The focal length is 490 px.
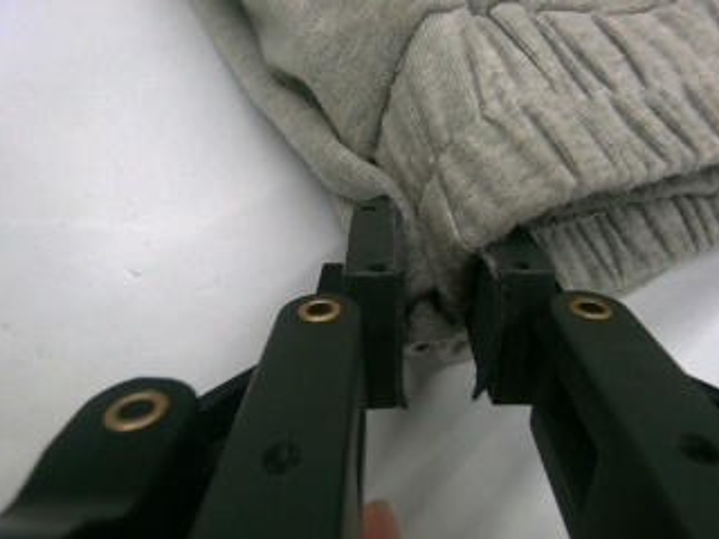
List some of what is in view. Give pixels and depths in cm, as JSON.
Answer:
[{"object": "white counter", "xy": [95, 203], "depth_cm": 12.8}]

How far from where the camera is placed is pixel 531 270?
0.075 meters

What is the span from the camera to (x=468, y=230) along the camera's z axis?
0.274 feet

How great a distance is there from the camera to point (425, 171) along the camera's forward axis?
93 mm

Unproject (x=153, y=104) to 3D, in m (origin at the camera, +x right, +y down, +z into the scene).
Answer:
(-0.058, -0.047, 0.145)

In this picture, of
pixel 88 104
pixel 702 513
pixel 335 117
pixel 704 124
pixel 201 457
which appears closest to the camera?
pixel 702 513

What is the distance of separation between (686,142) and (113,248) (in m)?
0.124

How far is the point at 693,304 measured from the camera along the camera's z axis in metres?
0.114

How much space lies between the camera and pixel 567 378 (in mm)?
63

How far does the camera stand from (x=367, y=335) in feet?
0.258

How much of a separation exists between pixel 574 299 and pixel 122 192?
112 mm

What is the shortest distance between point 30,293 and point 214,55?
8.8 centimetres

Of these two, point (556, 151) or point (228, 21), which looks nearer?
point (556, 151)

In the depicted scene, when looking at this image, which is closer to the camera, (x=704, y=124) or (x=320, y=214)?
(x=704, y=124)

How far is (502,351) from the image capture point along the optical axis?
0.258 ft

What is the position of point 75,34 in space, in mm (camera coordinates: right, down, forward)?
(-88, -73, 160)

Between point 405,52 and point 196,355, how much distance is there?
7.7 centimetres

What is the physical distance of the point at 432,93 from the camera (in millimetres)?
89
